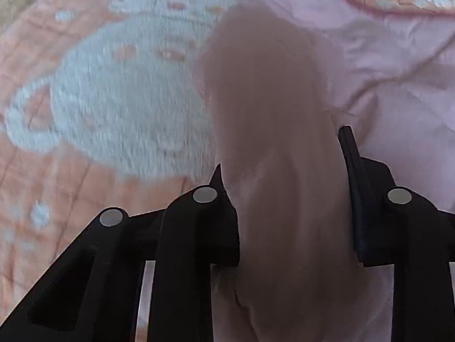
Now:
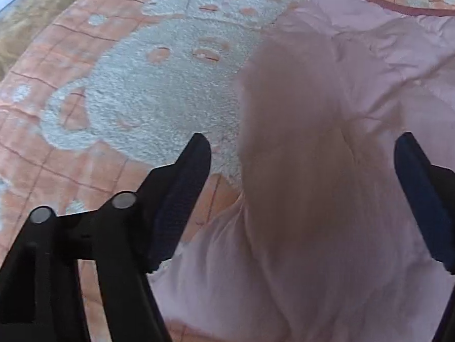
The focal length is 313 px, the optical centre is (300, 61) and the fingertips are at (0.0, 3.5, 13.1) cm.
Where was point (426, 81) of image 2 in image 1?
[402, 83]
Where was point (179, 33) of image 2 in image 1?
[146, 30]
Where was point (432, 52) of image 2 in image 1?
[404, 58]
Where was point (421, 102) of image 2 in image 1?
[399, 102]
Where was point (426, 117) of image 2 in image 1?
[406, 119]
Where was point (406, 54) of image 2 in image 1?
[376, 59]
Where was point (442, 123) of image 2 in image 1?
[423, 128]
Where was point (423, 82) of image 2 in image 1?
[399, 83]
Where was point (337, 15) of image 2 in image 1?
[301, 8]
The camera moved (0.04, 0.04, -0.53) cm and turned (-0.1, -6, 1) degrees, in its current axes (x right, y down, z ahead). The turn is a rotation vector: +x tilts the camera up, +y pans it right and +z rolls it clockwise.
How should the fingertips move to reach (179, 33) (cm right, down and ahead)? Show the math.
Same point in image 1: (146, 30)
Lens distortion: too large to triangulate
Depth ≈ 32.2 cm
Right of the camera ≈ -13.2 cm
Down from the camera ≈ -3.0 cm
From the fingertips = (right, down, depth) - fingertips = (-13.2, -3.0, 32.2) - (0.0, 3.5, 13.1) = (-13.2, -6.5, 19.1) cm
Between the fingers? no
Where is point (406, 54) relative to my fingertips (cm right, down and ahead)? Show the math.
Same point in image 1: (376, 59)
Lens distortion: small
Corrected for the turn = (376, 59) rotated by (0.1, 6, -1) degrees = (412, 57)
Parallax in x = 412 - 406 = 6 px, too small to triangulate
Depth ≈ 21.9 cm
Right of the camera ≈ 7.7 cm
Down from the camera ≈ -0.5 cm
From the fingertips = (right, down, depth) - fingertips = (7.7, -0.5, 21.9) - (0.0, 3.5, 13.1) = (7.7, -4.0, 8.8) cm
Between the fingers? no
